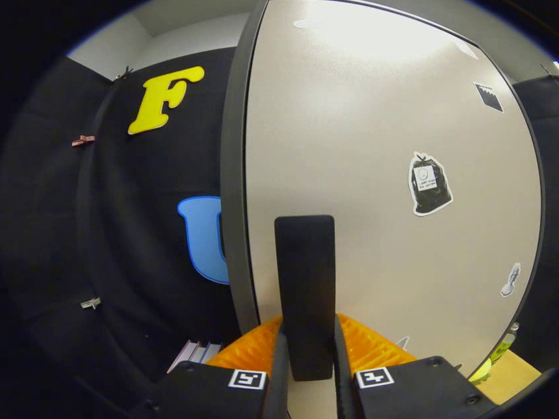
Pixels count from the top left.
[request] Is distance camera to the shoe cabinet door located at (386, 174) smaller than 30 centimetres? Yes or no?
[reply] yes
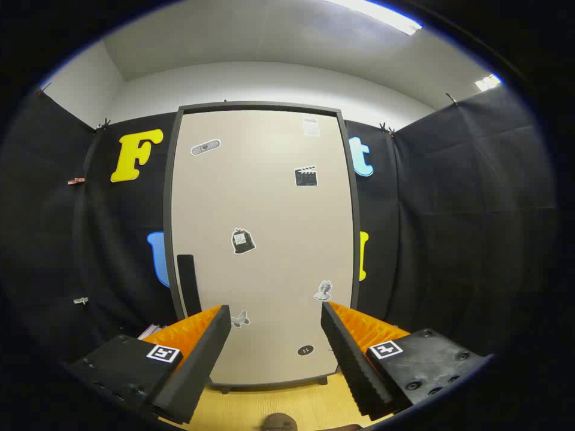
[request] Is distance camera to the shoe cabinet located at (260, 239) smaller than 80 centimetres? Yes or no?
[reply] yes
